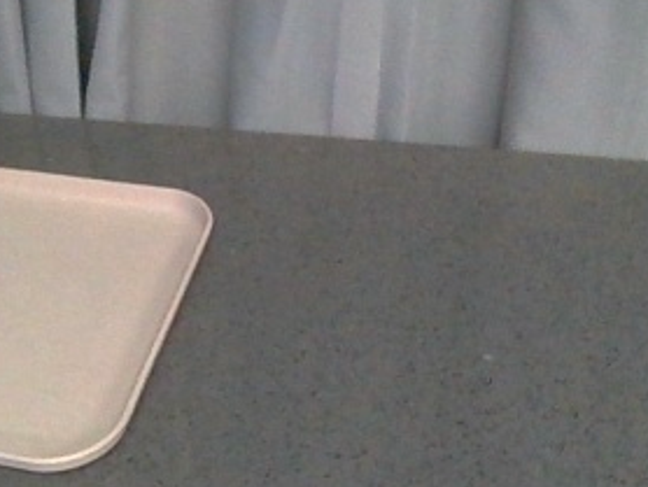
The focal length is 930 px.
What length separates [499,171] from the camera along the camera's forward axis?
2.117 feet

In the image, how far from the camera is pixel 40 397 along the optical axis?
439 millimetres

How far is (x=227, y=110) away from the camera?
678mm

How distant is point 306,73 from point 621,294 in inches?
9.80

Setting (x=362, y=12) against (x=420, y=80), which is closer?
(x=362, y=12)

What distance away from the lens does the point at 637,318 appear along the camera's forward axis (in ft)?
1.688

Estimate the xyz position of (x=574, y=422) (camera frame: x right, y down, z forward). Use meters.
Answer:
(0.115, 0.083, 0.447)

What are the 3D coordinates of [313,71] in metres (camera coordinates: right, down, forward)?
(-0.008, -0.118, 0.633)

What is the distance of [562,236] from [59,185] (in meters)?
0.316

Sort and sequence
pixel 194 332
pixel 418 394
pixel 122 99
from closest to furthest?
pixel 418 394 → pixel 194 332 → pixel 122 99

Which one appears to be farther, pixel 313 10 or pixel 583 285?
pixel 313 10

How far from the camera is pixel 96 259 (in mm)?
535

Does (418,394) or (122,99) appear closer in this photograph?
(418,394)

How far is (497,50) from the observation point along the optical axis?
0.640 metres

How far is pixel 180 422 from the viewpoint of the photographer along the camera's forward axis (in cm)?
43.0

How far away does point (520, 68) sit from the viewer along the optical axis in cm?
62.7

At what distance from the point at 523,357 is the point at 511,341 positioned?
1.3cm

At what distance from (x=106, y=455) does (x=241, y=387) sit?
0.074 m

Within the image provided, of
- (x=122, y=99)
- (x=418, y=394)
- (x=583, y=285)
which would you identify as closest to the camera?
(x=418, y=394)

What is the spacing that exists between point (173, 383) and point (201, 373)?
0.015 m

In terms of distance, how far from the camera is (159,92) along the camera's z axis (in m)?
0.678

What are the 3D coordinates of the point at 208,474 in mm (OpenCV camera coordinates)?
(-51, 101, 406)

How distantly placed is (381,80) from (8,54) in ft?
0.893
